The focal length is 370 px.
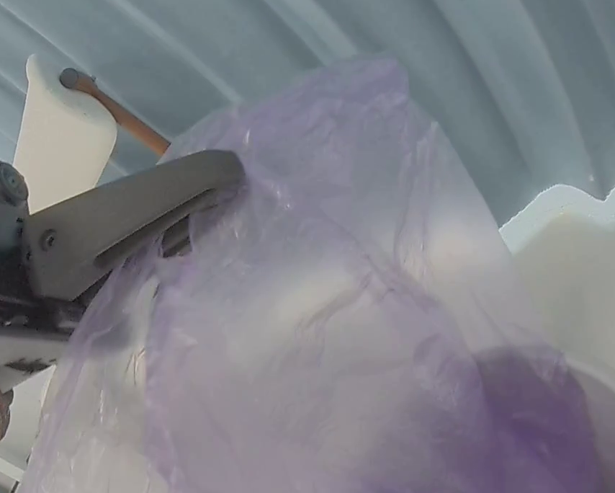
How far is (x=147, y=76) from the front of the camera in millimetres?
686

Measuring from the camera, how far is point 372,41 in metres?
0.503

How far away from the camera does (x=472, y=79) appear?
0.534 m

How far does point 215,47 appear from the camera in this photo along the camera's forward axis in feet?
1.879

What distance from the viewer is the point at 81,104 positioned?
478 mm

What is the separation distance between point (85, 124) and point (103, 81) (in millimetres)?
253

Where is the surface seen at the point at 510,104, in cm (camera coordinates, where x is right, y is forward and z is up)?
(30.8, 54.3, 23.0)

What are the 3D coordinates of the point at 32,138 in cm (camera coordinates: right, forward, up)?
(-52.8, 63.7, 24.1)

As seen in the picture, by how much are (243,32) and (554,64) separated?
441 mm

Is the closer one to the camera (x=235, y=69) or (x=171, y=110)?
(x=235, y=69)

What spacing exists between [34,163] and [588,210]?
1.022 m

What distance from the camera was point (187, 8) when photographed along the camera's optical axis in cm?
54.5

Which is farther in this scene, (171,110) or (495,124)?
(171,110)

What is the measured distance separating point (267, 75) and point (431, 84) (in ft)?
0.823

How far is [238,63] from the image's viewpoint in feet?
1.924

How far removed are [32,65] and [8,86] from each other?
52.0 cm

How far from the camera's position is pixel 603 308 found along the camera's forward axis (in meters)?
0.426

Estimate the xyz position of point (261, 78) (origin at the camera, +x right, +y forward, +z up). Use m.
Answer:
(-0.070, 0.601, 0.274)

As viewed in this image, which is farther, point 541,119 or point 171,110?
point 171,110

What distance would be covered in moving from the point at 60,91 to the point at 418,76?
0.494 meters

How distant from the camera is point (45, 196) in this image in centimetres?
70.5
